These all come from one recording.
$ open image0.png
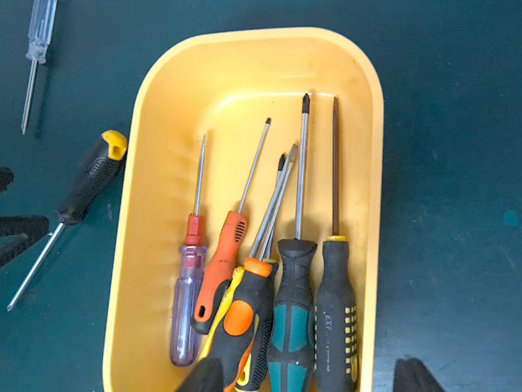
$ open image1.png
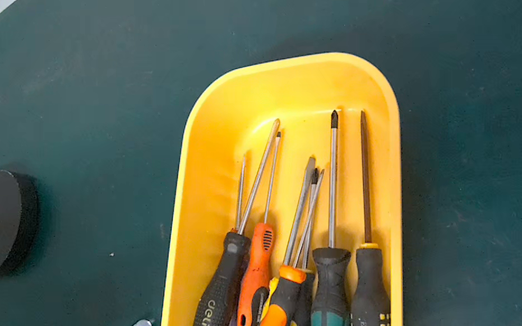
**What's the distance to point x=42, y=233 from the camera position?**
18.0 inches

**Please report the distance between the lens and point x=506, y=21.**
11.0 inches

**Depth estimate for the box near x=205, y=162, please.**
12.6 inches

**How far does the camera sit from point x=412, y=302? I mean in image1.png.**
10.3 inches

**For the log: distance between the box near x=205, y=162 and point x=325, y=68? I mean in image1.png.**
4.8 inches

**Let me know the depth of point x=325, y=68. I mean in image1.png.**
10.8 inches

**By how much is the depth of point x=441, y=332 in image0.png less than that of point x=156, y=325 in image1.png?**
5.2 inches

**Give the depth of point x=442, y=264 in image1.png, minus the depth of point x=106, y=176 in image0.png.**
-2.3 inches

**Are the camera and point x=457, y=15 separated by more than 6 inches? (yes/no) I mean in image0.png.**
yes

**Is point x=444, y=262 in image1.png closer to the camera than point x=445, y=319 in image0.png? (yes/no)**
no

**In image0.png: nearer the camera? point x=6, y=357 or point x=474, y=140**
point x=474, y=140

